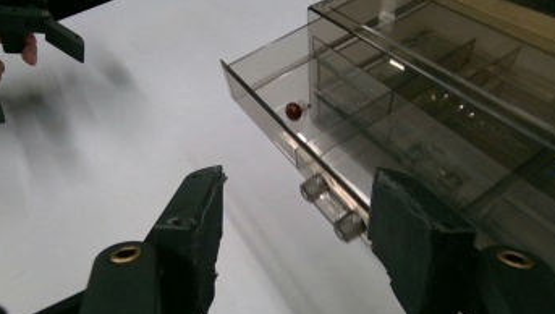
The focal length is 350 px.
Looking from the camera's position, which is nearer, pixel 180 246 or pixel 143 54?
pixel 180 246

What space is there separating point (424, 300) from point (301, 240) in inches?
6.57

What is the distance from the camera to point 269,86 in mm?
241

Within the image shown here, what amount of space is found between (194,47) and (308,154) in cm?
28.7

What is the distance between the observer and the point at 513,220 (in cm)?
16.8

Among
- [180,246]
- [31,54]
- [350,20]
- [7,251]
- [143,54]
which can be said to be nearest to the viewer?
[180,246]

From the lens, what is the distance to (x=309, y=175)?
0.177m

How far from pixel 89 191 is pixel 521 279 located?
0.980 ft

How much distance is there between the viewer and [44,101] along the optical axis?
1.211 feet

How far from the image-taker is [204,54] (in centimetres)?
38.8

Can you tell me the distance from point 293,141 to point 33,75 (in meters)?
0.387

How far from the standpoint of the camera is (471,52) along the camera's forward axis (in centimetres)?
21.9

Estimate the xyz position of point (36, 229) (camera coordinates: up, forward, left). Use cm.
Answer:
(-5.7, 26.7, 19.2)

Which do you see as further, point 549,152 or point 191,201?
point 549,152

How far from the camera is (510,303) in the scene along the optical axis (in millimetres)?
57

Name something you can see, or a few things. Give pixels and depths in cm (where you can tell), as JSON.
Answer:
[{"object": "box", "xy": [437, 110], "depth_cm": 18.2}, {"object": "red bead", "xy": [293, 112]}]

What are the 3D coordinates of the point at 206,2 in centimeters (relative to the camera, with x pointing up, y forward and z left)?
(20.2, 46.0, 9.4)

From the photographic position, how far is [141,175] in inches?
11.39
